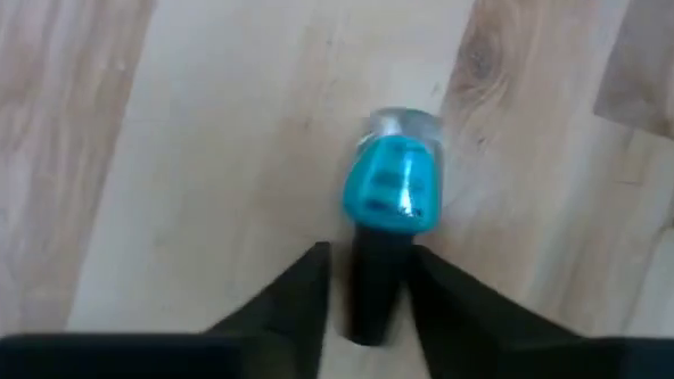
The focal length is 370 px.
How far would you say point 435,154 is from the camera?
9.0 cm

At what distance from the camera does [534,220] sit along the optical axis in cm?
9.3

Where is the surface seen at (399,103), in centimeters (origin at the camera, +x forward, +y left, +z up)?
(8.9, -1.5, 2.1)

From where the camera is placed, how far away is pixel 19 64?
84 millimetres

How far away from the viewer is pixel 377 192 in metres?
0.080

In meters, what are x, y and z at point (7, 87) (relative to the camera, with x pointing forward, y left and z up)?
(0.085, 0.077, 0.024)

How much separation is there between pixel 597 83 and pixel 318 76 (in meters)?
0.068

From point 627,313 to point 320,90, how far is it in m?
0.099

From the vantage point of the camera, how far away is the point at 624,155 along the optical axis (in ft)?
0.305

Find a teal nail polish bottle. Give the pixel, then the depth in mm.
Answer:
(391, 192), 79 mm

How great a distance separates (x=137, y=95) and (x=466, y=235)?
0.087m

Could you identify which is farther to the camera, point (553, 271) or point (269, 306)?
point (553, 271)

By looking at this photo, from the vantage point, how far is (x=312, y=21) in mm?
87

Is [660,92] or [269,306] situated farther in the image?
[660,92]

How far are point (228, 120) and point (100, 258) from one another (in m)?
0.047

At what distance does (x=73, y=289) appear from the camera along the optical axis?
90mm

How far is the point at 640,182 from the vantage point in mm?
94
